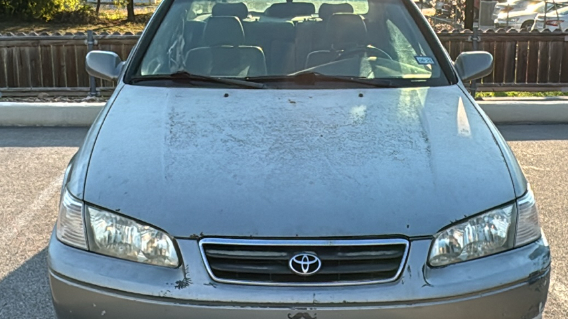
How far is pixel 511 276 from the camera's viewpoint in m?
2.80

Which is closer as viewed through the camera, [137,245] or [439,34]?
[137,245]

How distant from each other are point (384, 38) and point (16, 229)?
2.66 meters

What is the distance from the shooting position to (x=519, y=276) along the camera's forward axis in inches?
111

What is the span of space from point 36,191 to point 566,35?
7.68 meters

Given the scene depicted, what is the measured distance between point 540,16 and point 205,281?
23787mm

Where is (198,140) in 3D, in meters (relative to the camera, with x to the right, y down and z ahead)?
(-0.34, -0.07, 3.20)

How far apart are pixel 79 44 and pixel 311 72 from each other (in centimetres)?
733

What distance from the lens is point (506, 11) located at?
1048 inches

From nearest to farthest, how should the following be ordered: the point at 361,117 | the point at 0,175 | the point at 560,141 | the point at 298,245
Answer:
1. the point at 298,245
2. the point at 361,117
3. the point at 0,175
4. the point at 560,141

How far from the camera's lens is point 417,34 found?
434cm

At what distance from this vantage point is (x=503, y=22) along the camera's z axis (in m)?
26.2

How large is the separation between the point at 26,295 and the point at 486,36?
812 cm

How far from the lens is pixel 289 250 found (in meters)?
2.68

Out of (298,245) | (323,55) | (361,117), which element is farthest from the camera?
(323,55)

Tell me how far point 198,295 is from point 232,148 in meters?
0.69

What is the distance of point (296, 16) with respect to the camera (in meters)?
4.34

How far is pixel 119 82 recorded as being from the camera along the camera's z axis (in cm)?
404

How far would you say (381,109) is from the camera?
11.7 feet

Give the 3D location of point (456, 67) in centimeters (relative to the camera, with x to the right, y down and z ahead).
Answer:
(94, -50, 436)

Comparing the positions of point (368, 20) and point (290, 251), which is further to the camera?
point (368, 20)

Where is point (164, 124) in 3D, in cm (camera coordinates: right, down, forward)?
(-50, -15, 338)
